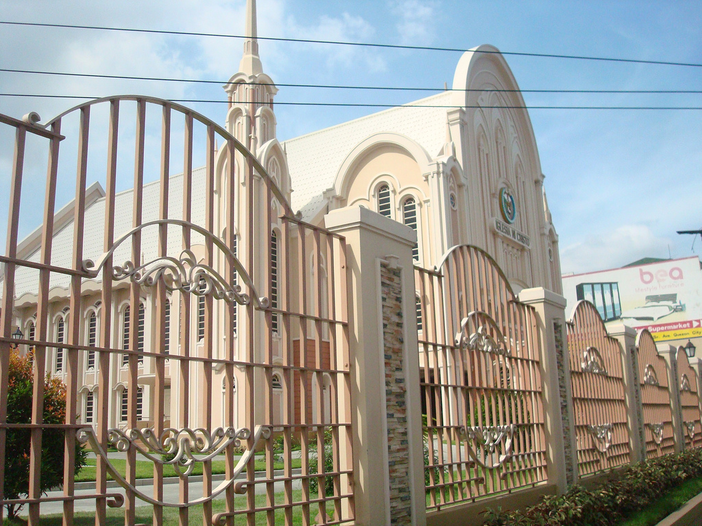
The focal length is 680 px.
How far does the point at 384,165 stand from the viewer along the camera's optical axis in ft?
86.4

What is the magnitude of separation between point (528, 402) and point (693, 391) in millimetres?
13969

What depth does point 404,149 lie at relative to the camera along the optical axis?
25703 millimetres

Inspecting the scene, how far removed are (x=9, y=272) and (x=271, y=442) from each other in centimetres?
242

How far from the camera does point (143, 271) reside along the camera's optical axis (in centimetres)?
460

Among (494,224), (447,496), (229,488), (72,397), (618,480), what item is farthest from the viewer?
(494,224)

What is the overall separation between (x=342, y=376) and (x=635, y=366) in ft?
35.7

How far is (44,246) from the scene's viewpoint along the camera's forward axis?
398 cm

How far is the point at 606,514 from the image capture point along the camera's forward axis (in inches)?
346

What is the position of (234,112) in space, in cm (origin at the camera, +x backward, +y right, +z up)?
(-2352, -406, 523)

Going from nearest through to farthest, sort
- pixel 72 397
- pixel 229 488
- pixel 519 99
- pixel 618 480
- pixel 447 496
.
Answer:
pixel 72 397 < pixel 229 488 < pixel 447 496 < pixel 618 480 < pixel 519 99

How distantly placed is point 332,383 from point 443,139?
883 inches

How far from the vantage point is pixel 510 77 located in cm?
3198

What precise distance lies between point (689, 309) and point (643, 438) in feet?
151

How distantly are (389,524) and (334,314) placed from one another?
1.87 meters

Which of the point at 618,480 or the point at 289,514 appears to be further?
the point at 618,480

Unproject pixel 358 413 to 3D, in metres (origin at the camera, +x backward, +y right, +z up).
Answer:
(-5.83, 0.07, -1.30)

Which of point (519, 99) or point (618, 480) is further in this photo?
point (519, 99)

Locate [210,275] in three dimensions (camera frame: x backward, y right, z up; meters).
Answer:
(-4.96, -1.03, -0.09)

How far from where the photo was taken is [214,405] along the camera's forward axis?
20.0m

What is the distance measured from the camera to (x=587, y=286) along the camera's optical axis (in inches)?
2397

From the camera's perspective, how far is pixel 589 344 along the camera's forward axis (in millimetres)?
12508

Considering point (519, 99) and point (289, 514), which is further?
point (519, 99)
